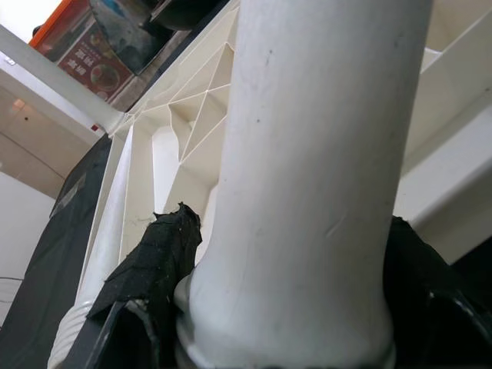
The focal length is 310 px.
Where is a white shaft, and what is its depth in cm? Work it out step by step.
Pixel: (286, 288)
Edge pixels: (221, 173), (395, 192)
Size in pixels = √((395 - 221)² + (192 - 173)²) = 175 px
Actual size ≈ 3.3 cm
Distance = focal length × actual size / size in pixels = 310 × 3.3 / 175 = 5.8 cm
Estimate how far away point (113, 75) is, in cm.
102.1
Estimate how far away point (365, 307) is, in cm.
6.0
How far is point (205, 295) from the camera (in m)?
0.062
